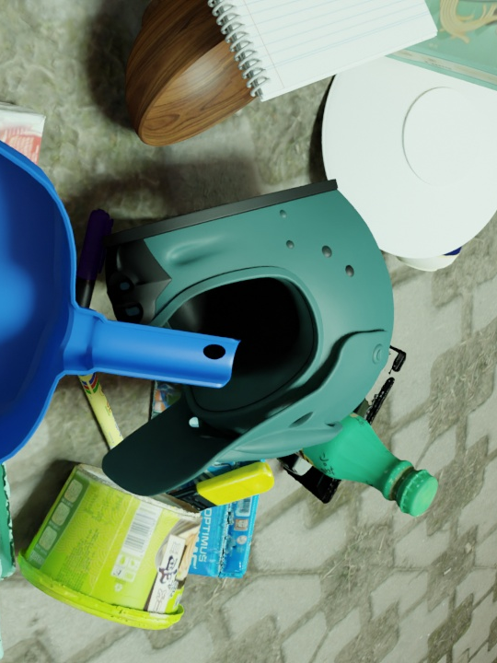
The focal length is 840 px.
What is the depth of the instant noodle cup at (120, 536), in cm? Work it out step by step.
Opposite edges: (20, 551), (180, 618)
Physical size ≈ 14.5 cm
Size in pixels = √((180 − 20)² + (618 − 551)²) = 173 px
Distance from the camera = focal length × physical size / size in pixels = 840 × 14.5 / 173 = 70.4 cm
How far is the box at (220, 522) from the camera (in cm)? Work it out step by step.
Opposite edges: (177, 386), (226, 578)
Physical size ≈ 19.6 cm
Size in pixels = √((226 − 177)² + (578 − 386)²) = 198 px
Distance from the camera = focal length × physical size / size in pixels = 840 × 19.6 / 198 = 83.2 cm
